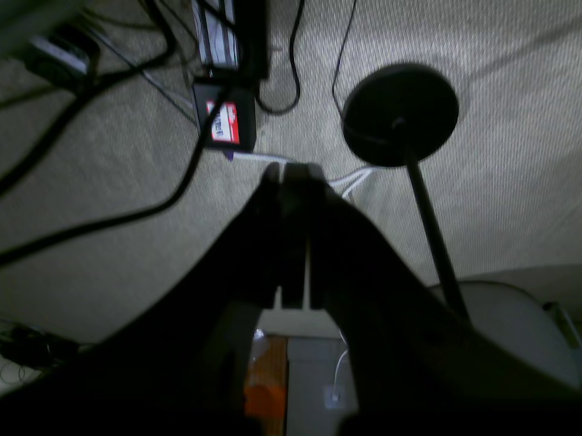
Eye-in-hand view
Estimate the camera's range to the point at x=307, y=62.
57.5 centimetres
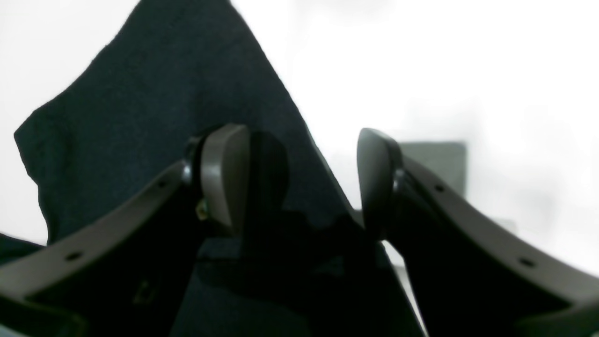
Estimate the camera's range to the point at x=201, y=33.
15.4 centimetres
